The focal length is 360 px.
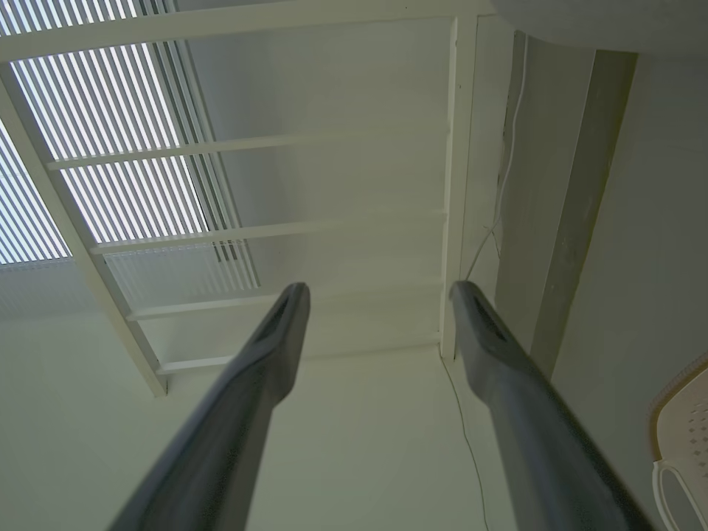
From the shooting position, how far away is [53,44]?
2.044ft

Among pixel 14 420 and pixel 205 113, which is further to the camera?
pixel 14 420

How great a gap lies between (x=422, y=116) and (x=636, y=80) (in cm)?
46.0

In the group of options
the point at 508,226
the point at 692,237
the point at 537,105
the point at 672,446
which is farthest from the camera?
the point at 508,226

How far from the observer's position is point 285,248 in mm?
1078

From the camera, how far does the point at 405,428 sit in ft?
3.30

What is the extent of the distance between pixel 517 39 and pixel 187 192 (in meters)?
0.81

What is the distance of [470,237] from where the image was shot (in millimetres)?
1040

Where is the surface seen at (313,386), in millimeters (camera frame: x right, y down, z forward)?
(-112, 346, 1034)

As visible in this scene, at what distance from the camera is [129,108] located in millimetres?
756

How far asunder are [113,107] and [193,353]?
66.0 centimetres

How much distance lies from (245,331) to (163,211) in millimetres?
408

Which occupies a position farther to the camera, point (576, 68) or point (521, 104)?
point (521, 104)

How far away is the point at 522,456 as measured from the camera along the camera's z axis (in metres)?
0.06

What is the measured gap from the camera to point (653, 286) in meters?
0.55

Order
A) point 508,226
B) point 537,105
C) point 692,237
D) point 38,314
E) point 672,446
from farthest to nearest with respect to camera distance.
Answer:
1. point 38,314
2. point 508,226
3. point 537,105
4. point 692,237
5. point 672,446

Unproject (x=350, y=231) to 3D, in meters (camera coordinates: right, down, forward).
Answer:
(-0.007, -0.101, 1.070)

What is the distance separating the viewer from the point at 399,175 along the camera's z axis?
3.250 feet

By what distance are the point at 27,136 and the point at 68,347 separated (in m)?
0.71

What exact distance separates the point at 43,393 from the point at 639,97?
1.61m

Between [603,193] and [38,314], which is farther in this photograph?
[38,314]

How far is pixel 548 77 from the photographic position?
0.66 meters

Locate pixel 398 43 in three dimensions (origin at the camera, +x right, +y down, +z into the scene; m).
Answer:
(0.105, -0.515, 0.823)
